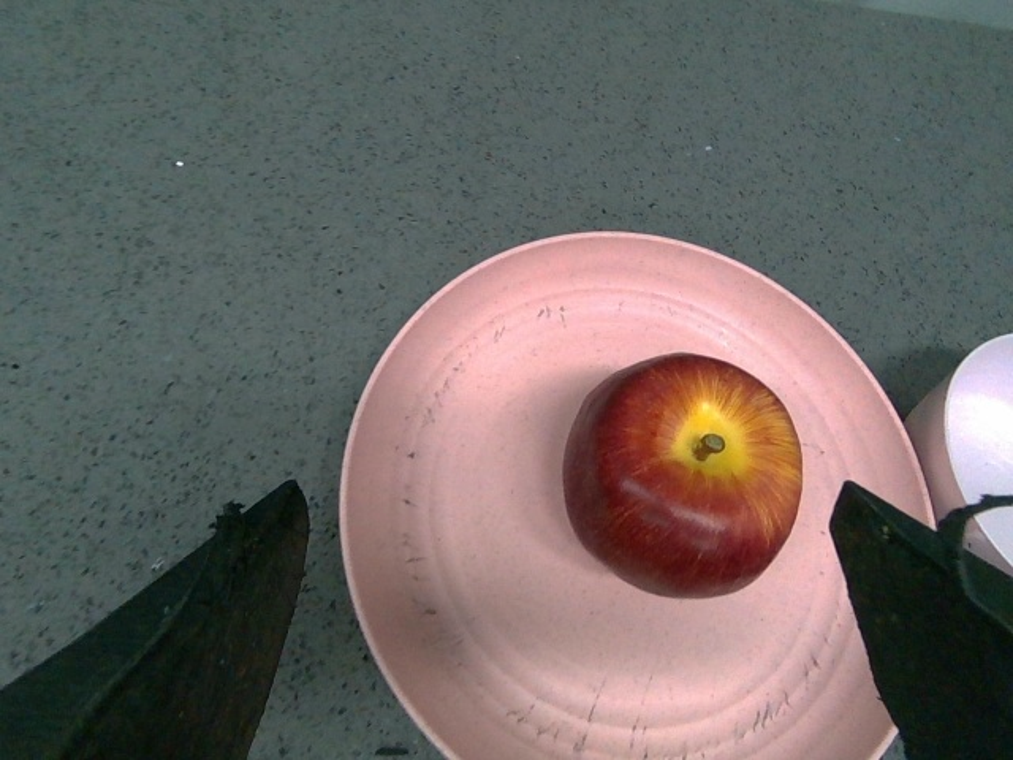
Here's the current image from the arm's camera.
the apple at (684, 450) width (cm) = 7.2
distant one of the apple at (684, 450), the plate at (518, 653) = plate
the plate at (518, 653) ↔ the apple at (684, 450) distance (cm) = 9.7
